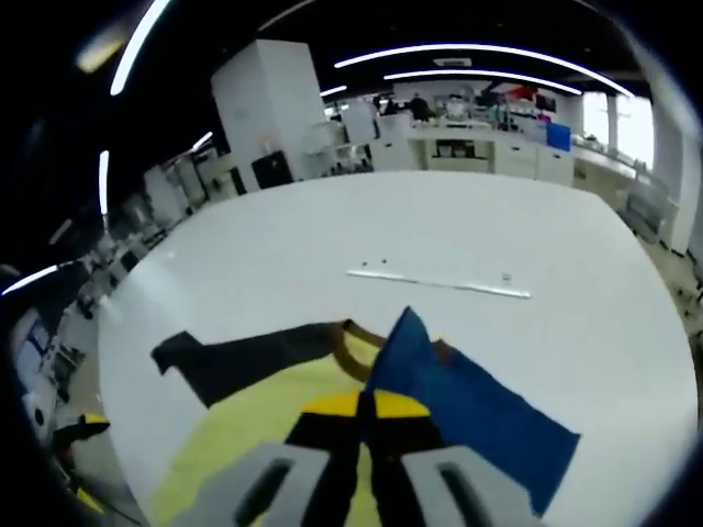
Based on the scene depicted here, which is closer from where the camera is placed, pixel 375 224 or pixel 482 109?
pixel 375 224

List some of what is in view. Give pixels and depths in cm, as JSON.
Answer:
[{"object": "blue sleeve", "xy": [460, 412], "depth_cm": 17.5}, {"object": "thin pale strip", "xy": [439, 283], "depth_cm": 32.2}]

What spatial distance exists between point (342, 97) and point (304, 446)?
6.071m

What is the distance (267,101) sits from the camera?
70.33 inches

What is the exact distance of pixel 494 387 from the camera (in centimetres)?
18.9

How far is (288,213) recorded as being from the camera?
0.676 metres

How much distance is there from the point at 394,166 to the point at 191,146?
459.4 centimetres

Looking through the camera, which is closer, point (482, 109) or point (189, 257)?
point (189, 257)

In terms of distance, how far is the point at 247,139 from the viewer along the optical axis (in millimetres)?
2143

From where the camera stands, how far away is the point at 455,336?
25.3 cm

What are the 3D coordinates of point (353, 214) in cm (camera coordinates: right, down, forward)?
(-2.1, -17.2, 55.6)

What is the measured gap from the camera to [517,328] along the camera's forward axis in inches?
9.17

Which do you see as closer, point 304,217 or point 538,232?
point 538,232

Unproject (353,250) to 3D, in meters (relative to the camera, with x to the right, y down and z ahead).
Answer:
(-0.016, -0.062, 0.430)

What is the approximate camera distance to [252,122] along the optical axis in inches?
78.10

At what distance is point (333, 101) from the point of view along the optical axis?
4.209 m

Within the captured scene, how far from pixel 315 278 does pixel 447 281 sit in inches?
8.35

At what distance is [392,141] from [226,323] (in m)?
2.102
